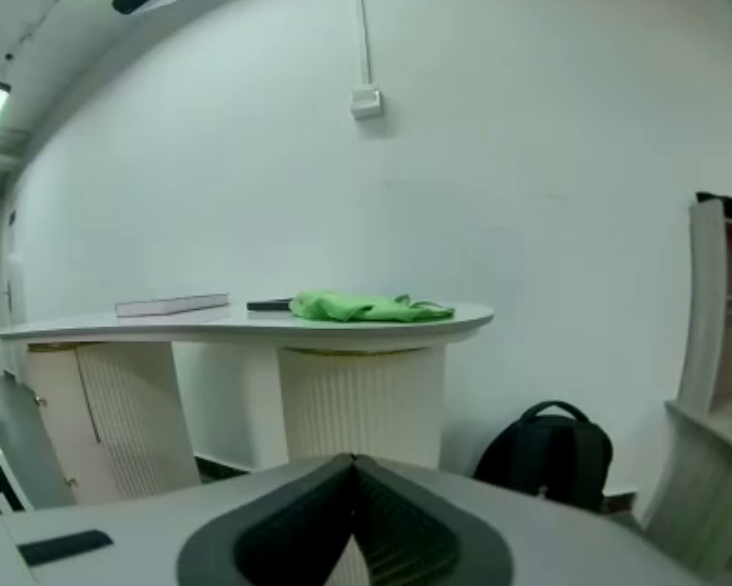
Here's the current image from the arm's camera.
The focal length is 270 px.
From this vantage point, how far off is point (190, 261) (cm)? 89.0
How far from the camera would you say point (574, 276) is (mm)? 648
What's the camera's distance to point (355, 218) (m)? 0.761
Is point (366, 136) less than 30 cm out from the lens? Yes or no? no
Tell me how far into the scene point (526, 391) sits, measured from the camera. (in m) 0.678
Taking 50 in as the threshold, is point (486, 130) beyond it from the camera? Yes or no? no
